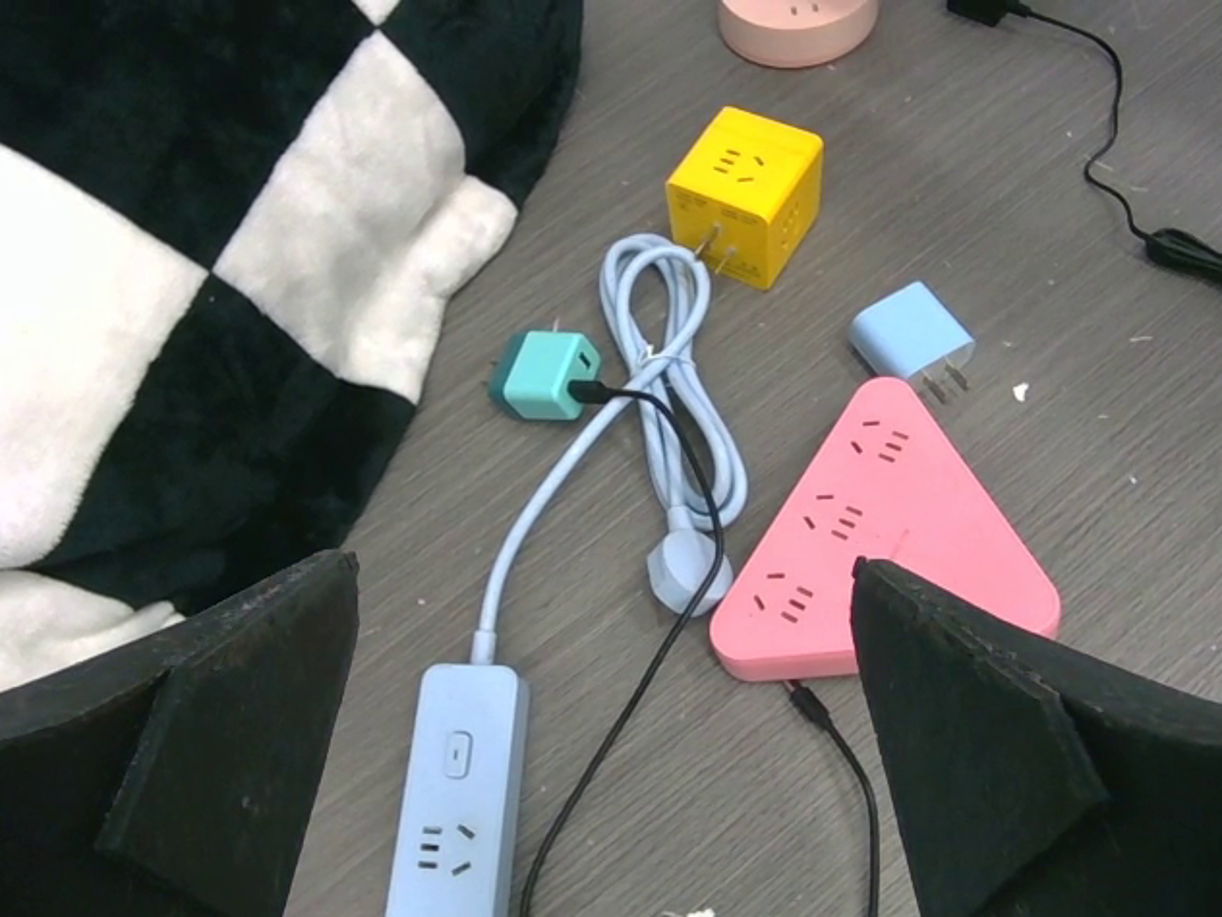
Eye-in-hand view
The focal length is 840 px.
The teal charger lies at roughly 16.3 in from the camera.
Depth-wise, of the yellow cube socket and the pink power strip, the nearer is the pink power strip.
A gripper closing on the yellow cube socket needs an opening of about 2.9 in.
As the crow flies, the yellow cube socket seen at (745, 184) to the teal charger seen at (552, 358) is 5.0 in.
